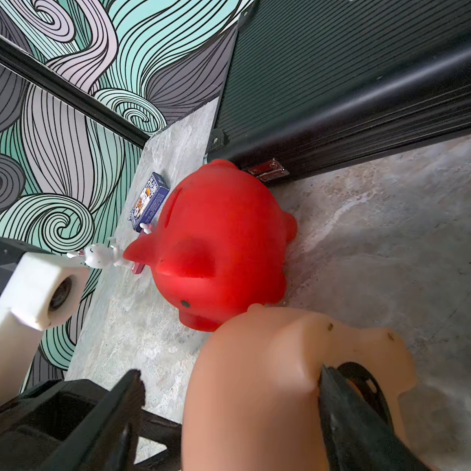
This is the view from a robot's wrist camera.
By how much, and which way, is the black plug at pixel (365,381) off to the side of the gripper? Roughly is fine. 5 cm to the right or so.
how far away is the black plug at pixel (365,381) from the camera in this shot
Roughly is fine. The camera is 10 cm from the black plug at pixel (365,381).
